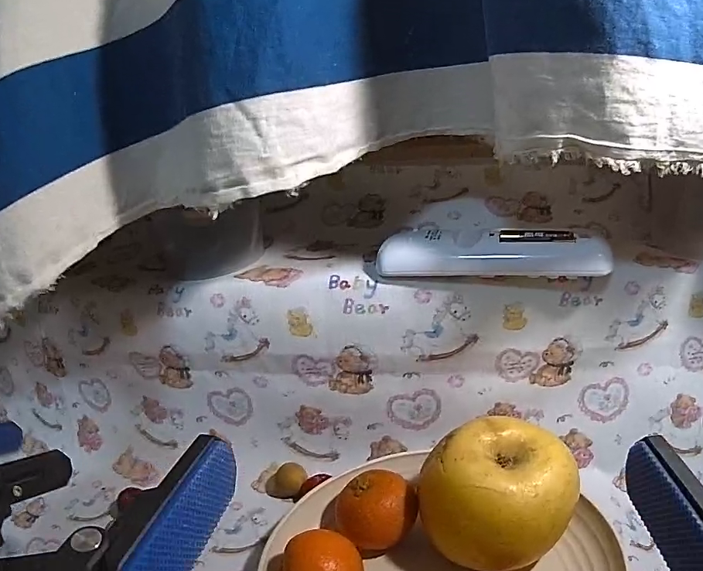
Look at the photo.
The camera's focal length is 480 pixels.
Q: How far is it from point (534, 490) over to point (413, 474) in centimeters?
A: Approx. 10.5 cm.
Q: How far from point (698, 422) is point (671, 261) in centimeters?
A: Approx. 11.6 cm.
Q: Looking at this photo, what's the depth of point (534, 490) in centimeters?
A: Approx. 19.8 cm.
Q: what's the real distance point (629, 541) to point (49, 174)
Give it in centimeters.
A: Approx. 39.8 cm.
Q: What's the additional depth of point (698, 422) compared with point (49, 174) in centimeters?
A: Approx. 4.1 cm.
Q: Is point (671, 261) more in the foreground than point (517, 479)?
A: No.
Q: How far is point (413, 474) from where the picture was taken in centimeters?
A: Approx. 28.9 cm.
